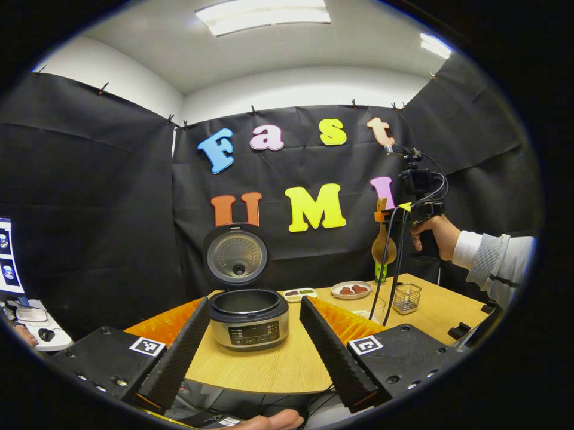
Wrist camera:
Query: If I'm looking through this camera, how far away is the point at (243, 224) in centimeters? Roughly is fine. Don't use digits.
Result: fifty-six centimetres
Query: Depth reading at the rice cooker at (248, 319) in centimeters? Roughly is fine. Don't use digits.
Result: thirty-eight centimetres
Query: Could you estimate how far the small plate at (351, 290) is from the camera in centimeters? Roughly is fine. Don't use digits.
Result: eighty centimetres
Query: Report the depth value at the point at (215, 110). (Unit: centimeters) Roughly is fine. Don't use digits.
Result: one hundred sixty-six centimetres
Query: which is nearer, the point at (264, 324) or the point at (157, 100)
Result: the point at (264, 324)
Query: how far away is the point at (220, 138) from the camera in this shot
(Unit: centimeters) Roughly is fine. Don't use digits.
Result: one hundred fifteen centimetres
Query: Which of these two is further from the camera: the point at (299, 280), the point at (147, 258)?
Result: the point at (299, 280)
